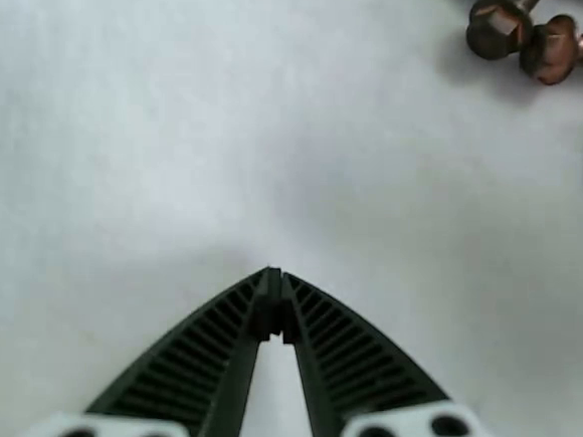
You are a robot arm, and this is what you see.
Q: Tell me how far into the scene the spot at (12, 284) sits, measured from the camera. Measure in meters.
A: It's roughly 0.145 meters from the lens.
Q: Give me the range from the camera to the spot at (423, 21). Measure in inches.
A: Maybe 5.9 inches.
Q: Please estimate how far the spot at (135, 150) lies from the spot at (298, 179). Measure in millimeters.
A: It comes to 54 millimeters.
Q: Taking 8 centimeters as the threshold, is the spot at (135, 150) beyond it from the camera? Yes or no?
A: yes
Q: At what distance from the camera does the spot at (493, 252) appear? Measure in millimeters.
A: 138 millimeters.
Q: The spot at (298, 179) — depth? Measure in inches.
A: The camera is 5.7 inches from the spot at (298, 179).
